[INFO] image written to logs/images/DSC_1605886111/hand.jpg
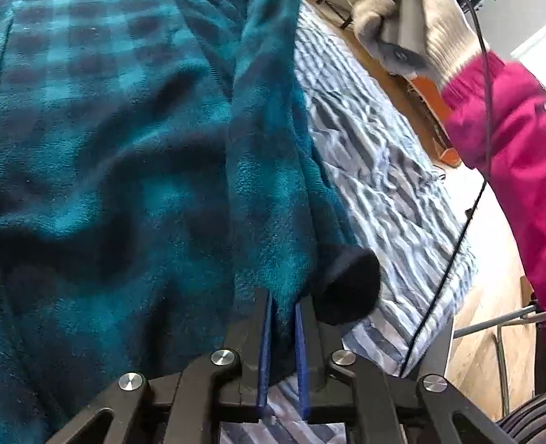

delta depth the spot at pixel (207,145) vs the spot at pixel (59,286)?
Approximately 2.6 inches.
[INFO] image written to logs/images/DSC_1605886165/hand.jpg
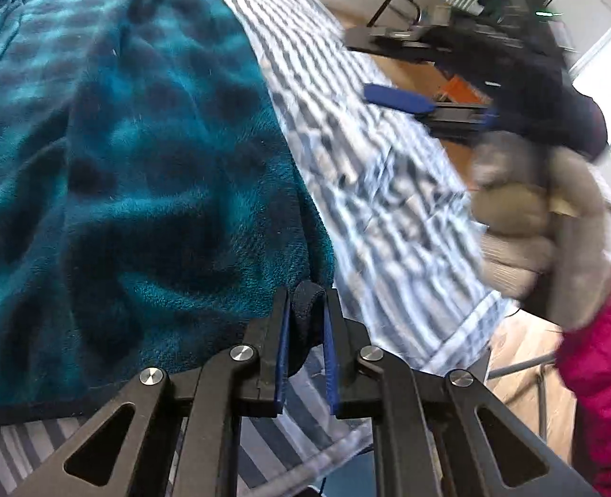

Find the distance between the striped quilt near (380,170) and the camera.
Approximately 10.3 inches.
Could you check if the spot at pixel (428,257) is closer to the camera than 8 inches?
No.
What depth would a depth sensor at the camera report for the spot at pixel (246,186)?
Approximately 6.4 inches.
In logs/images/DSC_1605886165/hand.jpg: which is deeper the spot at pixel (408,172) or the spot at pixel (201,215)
The spot at pixel (408,172).
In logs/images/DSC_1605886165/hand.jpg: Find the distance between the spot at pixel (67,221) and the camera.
Approximately 4.2 inches.
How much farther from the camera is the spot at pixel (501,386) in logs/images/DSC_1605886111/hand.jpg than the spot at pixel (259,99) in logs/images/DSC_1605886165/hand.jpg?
28.3 inches.
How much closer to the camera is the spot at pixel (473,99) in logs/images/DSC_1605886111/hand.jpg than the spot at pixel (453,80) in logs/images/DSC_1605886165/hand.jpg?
52.5 inches.
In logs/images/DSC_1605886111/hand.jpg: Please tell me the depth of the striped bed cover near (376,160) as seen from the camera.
Approximately 12.3 inches.
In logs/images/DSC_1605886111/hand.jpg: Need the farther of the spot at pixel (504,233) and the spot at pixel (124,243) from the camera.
The spot at pixel (504,233).
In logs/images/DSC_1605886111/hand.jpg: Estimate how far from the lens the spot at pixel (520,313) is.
Approximately 27.8 inches.
